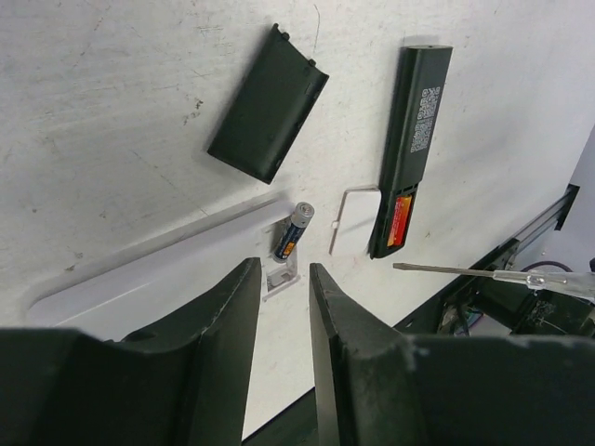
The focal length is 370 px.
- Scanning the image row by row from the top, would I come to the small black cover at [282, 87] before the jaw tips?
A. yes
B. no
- A
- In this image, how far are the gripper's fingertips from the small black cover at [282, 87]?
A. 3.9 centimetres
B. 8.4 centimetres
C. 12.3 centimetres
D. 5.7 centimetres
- B
